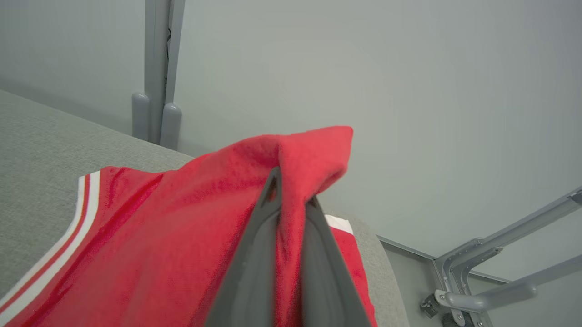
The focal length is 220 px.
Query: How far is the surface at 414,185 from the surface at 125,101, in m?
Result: Approx. 0.788 metres
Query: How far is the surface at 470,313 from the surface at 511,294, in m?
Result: Approx. 0.129 metres
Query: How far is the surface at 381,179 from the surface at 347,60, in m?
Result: Approx. 0.358 metres
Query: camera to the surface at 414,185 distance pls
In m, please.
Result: Approx. 0.645 metres
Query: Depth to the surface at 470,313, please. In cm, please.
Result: Approx. 63.4 centimetres
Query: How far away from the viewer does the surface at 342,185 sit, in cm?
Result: Approx. 65.9 centimetres
